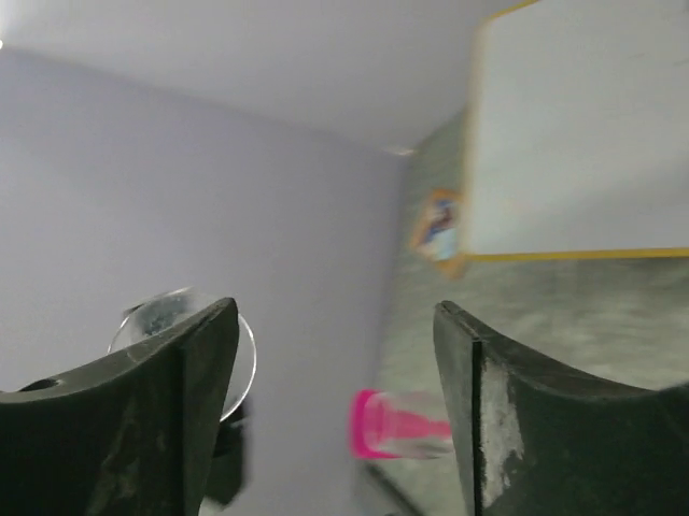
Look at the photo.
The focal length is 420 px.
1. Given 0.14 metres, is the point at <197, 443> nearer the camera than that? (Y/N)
Y
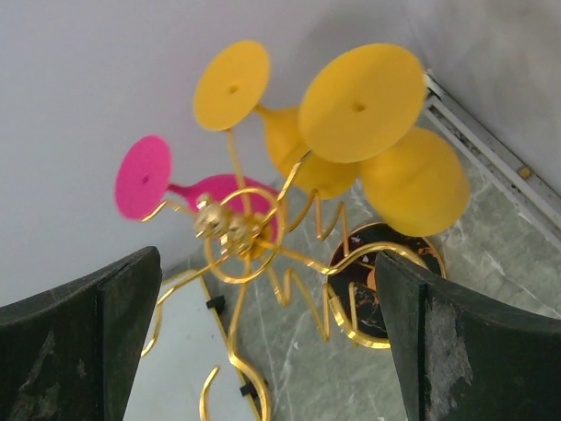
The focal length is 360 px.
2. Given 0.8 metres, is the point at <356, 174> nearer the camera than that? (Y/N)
Y
